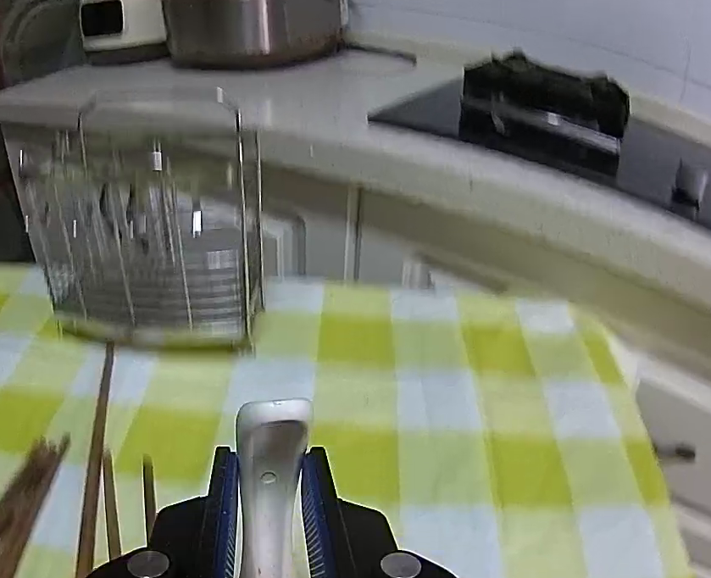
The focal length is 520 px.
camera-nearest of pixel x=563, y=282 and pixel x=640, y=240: Pixel x=640, y=240
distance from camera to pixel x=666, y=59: 760 mm
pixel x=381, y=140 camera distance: 499 mm
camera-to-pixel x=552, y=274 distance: 465 mm
